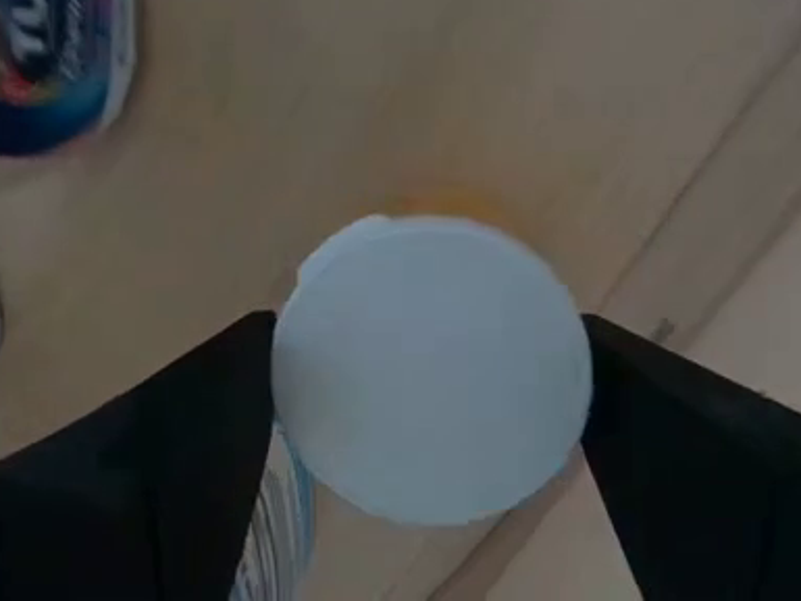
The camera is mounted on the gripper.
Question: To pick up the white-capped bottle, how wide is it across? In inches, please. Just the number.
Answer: 1.7

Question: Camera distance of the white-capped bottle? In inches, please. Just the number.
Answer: 3.6

